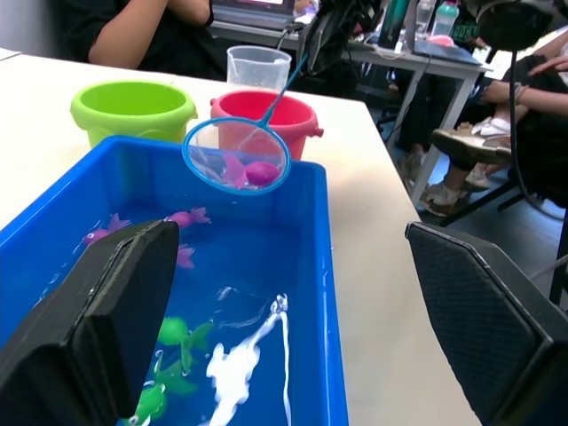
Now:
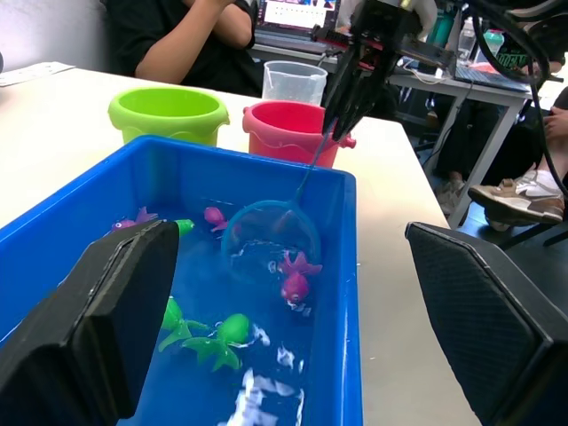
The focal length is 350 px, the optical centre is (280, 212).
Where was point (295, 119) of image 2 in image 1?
[262, 108]
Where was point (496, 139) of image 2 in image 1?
[454, 112]
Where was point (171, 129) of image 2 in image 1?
[140, 128]
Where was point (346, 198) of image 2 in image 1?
[317, 191]
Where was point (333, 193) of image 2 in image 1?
[304, 185]
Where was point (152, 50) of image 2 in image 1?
[104, 31]
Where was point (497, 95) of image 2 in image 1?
[453, 68]
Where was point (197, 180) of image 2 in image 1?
[170, 178]
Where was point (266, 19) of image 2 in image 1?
out of view
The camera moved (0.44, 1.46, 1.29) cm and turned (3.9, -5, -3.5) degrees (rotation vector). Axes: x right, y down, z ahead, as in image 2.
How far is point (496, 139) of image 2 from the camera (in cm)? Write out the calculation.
Same point in image 1: (454, 112)
Lens distortion: small
Without the rotation = (454, 112) rotated by (-3.9, 5, 3.5) degrees = (496, 145)
Shift in y = 145 - 139 = 6 px, too small to triangulate
Estimated depth ≈ 115.5 cm
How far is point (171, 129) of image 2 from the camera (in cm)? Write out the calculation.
Same point in image 1: (140, 128)
Lens distortion: small
Without the rotation = (140, 128) rotated by (-3.9, 5, 3.5) degrees = (180, 148)
Shift in y = 148 - 129 = 19 px
Pixels from centre = 148 - 212 = -64 px
Depth = (focal length * move down - pixels from centre * move ahead) / shift = (350 * 1.46 - (-64) * 1.29) / 19 = (511 - (-82.56)) / 19 = 593.56 / 19 = 31.2 cm
